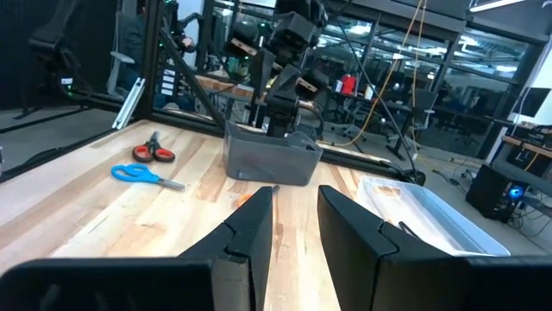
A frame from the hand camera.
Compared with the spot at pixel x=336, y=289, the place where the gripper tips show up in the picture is higher.
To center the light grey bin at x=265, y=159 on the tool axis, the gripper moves 0.029 metres left and 0.142 metres down.
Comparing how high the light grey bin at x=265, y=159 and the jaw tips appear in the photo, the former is higher.
